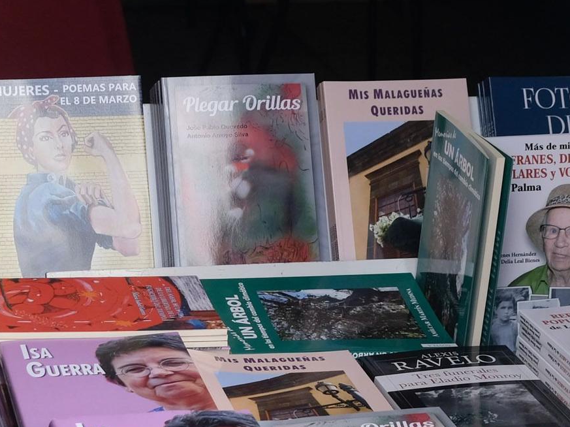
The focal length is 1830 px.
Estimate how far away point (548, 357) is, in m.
1.319
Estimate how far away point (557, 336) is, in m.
1.314
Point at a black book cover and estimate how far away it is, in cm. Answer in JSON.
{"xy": [480, 395], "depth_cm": 128.1}
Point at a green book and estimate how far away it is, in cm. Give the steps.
Position in the image: (326, 313)
Opposite edges: (213, 305), (438, 321)
Size in pixels = sqrt((438 - 213)**2 + (321 - 305)**2) = 226 px
Actual size ~ 17.0 cm
Depth = focal length * actual size / size in pixels = 1830 * 17.0 / 226 = 137.7 cm
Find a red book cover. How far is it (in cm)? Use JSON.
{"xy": [92, 303], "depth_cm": 129.9}
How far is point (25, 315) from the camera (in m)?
1.271
